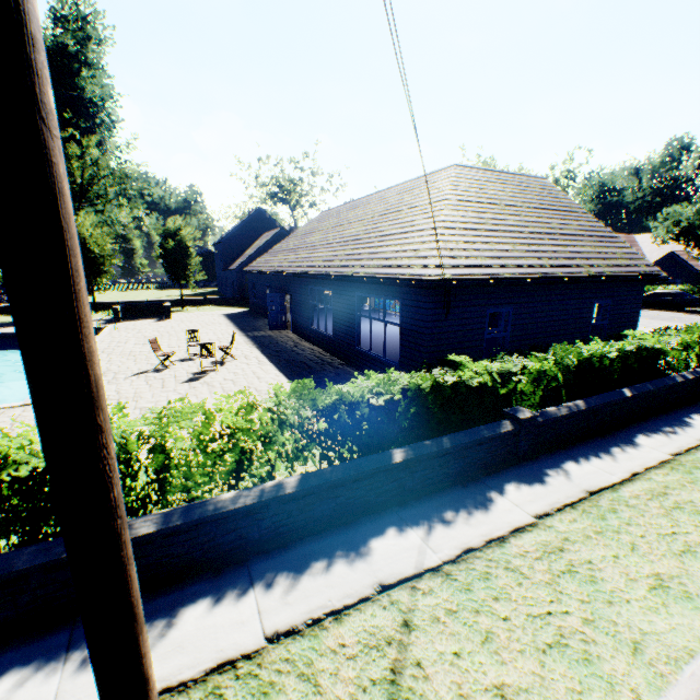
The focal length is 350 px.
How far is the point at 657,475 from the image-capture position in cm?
629

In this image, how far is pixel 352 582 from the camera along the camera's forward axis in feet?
13.7

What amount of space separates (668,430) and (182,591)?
10088 mm

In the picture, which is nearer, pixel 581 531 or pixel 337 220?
pixel 581 531

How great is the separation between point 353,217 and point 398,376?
14416mm

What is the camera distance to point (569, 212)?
47.6ft

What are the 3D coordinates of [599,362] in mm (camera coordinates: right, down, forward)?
(5964, 300, 8352)

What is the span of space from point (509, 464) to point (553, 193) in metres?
14.2

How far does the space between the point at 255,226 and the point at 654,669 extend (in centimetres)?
4943

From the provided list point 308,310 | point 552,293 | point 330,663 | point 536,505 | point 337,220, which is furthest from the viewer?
point 337,220

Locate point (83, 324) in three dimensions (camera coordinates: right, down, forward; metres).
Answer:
(-0.93, -0.09, 1.23)

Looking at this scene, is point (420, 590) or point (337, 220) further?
point (337, 220)

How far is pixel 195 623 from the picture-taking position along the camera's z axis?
370cm

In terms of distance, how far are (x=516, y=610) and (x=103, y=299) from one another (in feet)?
164

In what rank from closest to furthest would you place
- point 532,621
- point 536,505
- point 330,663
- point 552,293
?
point 330,663
point 532,621
point 536,505
point 552,293

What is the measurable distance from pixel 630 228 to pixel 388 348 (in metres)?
84.7

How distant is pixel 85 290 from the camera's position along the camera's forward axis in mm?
1247

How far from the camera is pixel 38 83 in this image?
105 centimetres

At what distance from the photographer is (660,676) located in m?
3.21

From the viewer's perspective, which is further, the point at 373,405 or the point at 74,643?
the point at 373,405

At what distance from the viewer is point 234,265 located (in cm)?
3859

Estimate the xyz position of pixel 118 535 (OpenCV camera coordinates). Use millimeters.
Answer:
(-934, 748, 1413)

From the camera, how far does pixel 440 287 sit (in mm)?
8516
